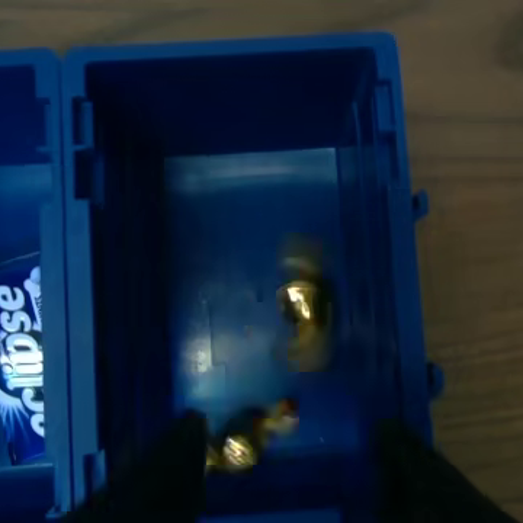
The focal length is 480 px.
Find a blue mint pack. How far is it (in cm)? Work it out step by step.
Pixel: (3, 295)
Opposite edges: (2, 265), (13, 462)
Size in pixels = sqrt((13 - 2)^2 + (462 - 265)^2) = 197 px
True size: about 8.0 cm
Depth = focal length * true size / size in pixels = 480 * 8.0 / 197 = 19.5 cm
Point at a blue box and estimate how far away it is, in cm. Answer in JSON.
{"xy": [135, 159], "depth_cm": 18.0}
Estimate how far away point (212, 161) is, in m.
0.219
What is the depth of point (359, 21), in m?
0.235
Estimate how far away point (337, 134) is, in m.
0.207
